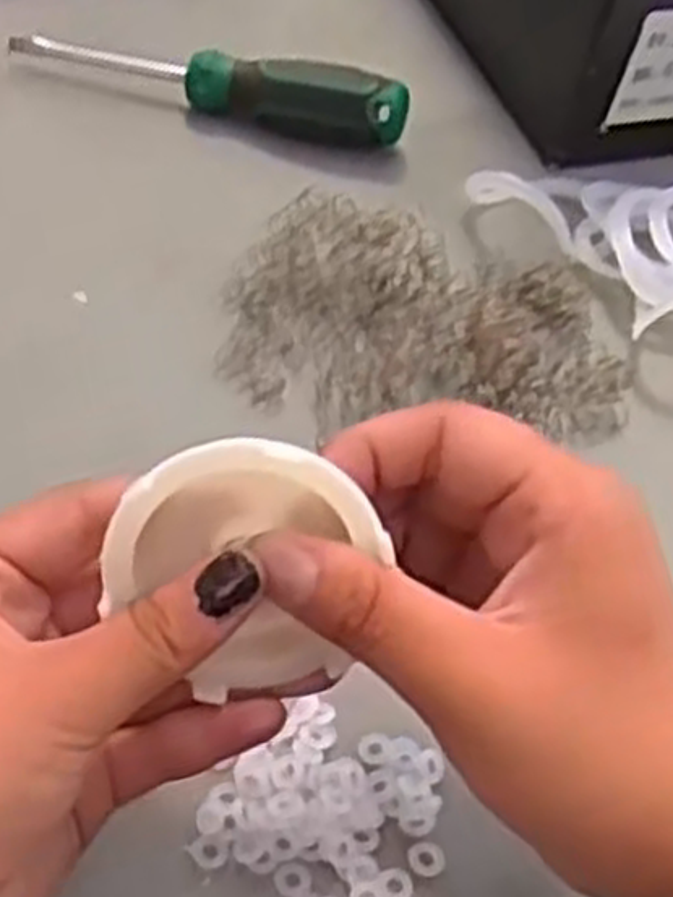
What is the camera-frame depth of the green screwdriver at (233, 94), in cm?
48.7
